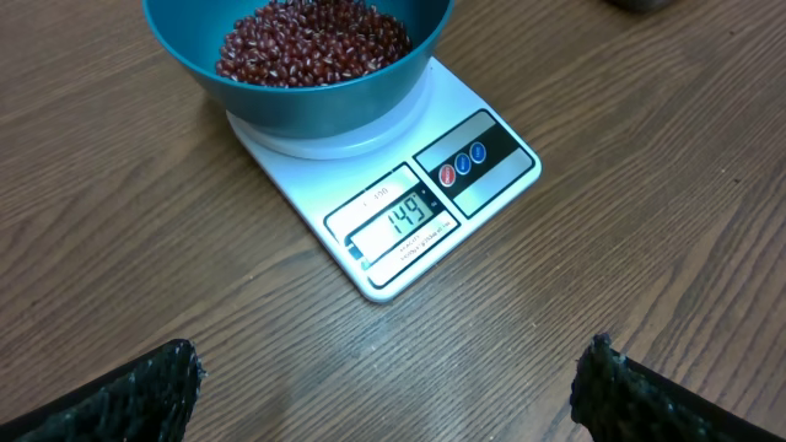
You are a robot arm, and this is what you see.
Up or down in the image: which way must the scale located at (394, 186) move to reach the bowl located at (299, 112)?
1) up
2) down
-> 1) up
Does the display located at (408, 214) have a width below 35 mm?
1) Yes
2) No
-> 1) Yes
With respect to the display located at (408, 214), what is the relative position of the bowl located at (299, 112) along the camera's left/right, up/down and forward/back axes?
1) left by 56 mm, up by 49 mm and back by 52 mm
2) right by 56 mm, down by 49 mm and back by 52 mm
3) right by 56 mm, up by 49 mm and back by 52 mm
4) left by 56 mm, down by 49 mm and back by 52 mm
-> 1) left by 56 mm, up by 49 mm and back by 52 mm
